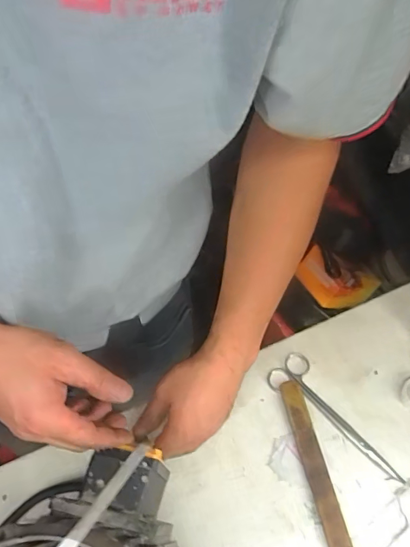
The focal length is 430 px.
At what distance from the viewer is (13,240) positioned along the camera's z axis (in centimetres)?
29.8

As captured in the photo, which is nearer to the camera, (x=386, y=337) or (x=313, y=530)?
(x=313, y=530)

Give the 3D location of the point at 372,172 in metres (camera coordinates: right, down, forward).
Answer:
(0.300, -0.157, 0.820)

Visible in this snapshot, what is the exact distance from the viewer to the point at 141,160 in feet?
1.00

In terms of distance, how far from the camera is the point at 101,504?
0.28m

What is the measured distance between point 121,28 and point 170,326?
1.238ft

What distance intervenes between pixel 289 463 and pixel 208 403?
149mm

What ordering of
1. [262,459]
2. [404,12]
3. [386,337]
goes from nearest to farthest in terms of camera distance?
[404,12]
[262,459]
[386,337]

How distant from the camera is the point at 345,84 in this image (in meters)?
0.31

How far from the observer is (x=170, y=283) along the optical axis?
424 millimetres

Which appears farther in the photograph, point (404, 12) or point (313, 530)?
point (313, 530)

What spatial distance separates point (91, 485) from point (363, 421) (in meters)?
0.32

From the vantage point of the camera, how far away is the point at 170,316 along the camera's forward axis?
1.859ft

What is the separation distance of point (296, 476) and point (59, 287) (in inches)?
12.72

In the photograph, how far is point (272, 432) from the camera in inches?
18.76

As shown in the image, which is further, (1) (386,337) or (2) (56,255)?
(1) (386,337)

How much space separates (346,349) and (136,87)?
396mm

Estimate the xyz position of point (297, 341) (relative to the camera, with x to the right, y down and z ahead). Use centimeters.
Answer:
(11.8, 9.5, 53.6)

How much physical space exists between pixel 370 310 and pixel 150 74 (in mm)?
413

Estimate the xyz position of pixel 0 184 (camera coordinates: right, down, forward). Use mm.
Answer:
(-117, -43, 271)

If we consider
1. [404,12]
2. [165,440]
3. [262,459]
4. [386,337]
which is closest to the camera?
[404,12]

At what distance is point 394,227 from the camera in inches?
29.91

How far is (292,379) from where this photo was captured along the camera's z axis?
50.9 centimetres
